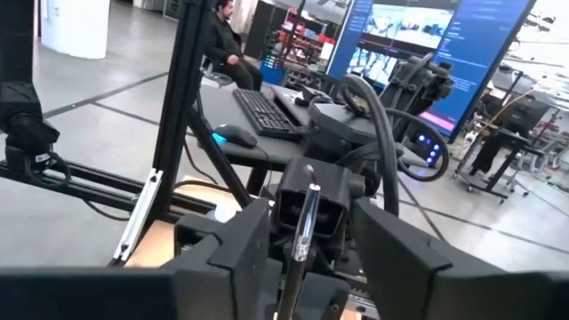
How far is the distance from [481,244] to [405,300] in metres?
3.46

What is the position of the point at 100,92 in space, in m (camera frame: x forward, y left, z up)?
(2.951, 1.889, 0.698)

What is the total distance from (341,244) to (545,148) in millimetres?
5366

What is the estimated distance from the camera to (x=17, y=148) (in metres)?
0.49

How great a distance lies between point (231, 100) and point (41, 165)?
73.5cm

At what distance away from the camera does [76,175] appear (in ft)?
1.82

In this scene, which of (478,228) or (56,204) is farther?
(478,228)

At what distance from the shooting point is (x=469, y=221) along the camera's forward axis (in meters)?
3.23

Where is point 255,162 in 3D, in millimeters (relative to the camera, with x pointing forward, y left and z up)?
(802, 80, -4)

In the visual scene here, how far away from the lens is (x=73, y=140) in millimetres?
2075

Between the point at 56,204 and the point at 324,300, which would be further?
the point at 56,204

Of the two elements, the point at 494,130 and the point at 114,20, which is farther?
the point at 114,20

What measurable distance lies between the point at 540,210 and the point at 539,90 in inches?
71.49

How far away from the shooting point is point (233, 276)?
0.06 metres

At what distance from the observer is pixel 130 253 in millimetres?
455

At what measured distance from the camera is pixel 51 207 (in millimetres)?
1547

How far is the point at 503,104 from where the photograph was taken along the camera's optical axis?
4.12 m

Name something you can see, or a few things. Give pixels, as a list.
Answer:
- paintbrush [302, 223]
